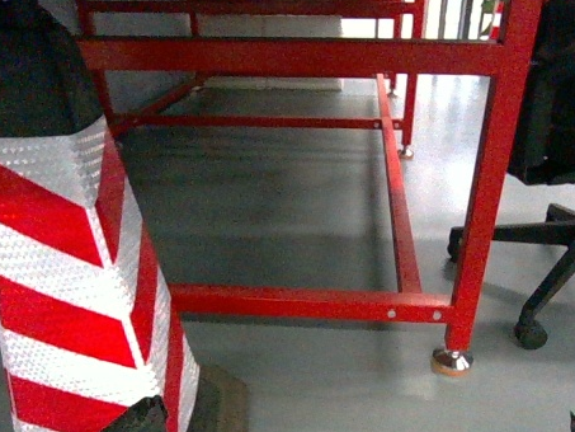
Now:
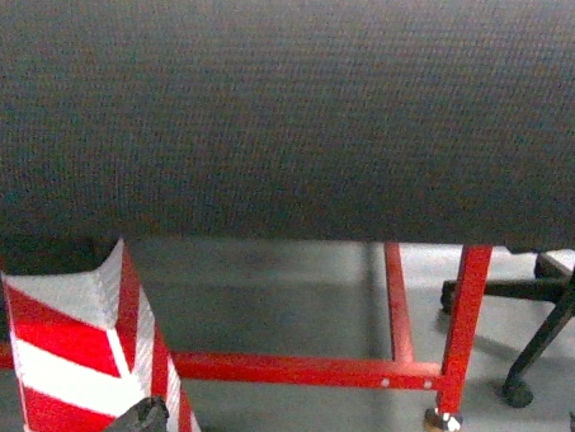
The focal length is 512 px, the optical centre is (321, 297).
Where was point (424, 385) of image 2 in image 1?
[433, 317]
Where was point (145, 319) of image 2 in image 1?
[131, 216]
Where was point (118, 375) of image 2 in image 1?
[100, 265]
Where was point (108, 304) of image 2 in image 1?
[87, 178]
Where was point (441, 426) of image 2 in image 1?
[449, 364]
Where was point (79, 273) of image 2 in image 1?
[53, 137]
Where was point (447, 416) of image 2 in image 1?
[456, 354]
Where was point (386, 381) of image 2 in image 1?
[392, 313]
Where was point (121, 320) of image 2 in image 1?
[102, 201]
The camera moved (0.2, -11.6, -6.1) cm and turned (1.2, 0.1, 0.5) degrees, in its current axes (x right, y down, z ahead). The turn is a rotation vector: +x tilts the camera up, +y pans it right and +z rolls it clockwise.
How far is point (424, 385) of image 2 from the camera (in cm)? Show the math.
Match in image 1: (433, 317)
Lens distortion: small
With the camera's turn undone = (433, 317) rotated by (-1.2, -0.1, -0.5) degrees = (432, 327)
Parallax in y = 327 − 385 = -58 px
Pixels from centre = 327 − 297 = 30 px
Depth = (focal length × move down − pixels from centre × move ahead) ÷ parallax = (512 × (-11.6) − 30 × (-6.1)) ÷ (-58) = (-5939.2 − (-183)) ÷ (-58) = -5756.2 ÷ (-58) = 99.2 cm
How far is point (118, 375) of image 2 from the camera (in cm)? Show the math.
Match in image 1: (100, 265)
Lens distortion: small
With the camera's turn undone = (100, 265) rotated by (-1.2, -0.1, -0.5) degrees = (99, 278)
Parallax in y = 278 − 375 = -97 px
Pixels from centre = 278 − 297 = -19 px
Depth = (focal length × move down − pixels from centre × move ahead) ÷ parallax = (512 × (-11.6) − (-19) × (-6.1)) ÷ (-97) = (-5939.2 − 115.9) ÷ (-97) = -6055.1 ÷ (-97) = 62.4 cm
